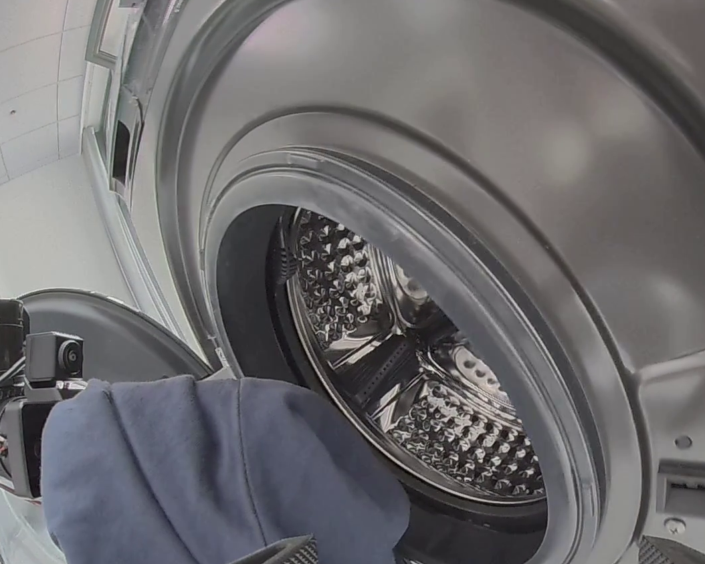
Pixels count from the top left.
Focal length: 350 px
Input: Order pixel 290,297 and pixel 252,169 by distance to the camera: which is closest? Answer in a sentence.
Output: Pixel 252,169 is closest.
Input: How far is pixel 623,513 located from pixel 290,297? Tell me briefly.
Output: About 31.8cm, straight-line.
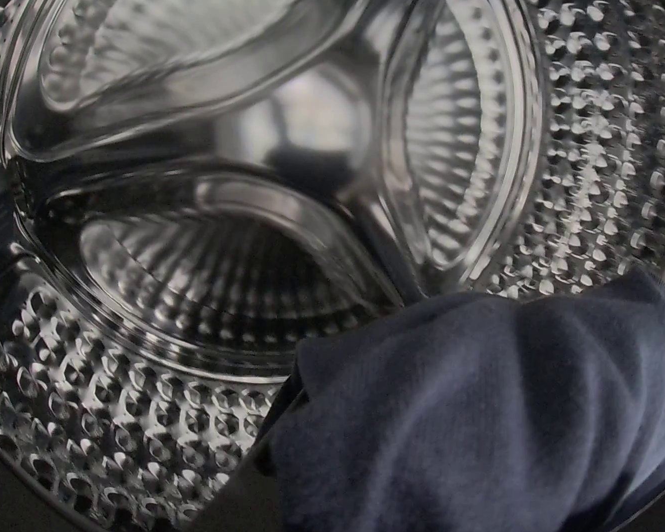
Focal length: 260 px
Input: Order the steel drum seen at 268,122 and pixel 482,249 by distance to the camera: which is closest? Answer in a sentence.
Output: The steel drum seen at 268,122 is closest.
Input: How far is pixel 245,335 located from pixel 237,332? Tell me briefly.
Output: About 0.9cm, straight-line.
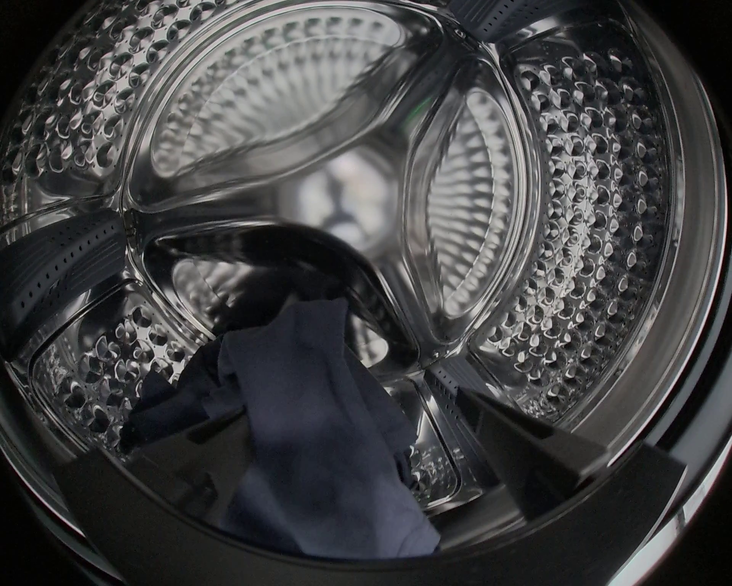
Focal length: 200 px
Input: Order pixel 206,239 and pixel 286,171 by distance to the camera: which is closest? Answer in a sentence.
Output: Pixel 286,171 is closest.
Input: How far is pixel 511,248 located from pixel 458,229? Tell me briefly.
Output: About 10.8cm, straight-line.
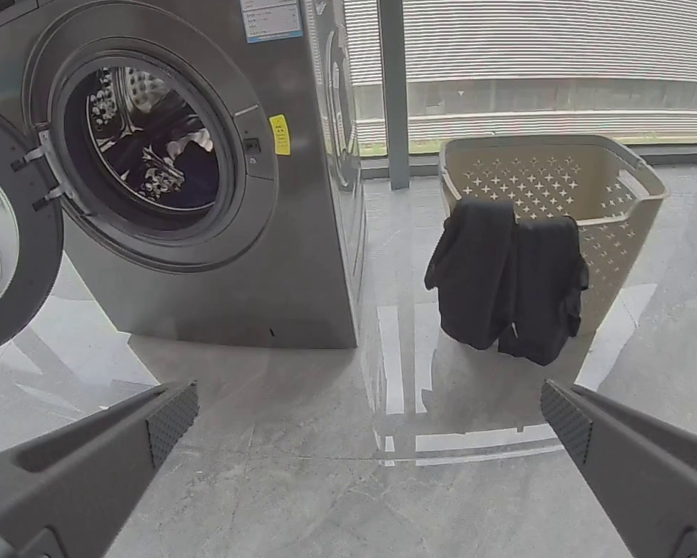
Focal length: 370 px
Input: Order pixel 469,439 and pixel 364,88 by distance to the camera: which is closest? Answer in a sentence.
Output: Pixel 469,439 is closest.
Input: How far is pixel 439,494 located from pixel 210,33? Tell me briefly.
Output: About 72.7cm, straight-line.
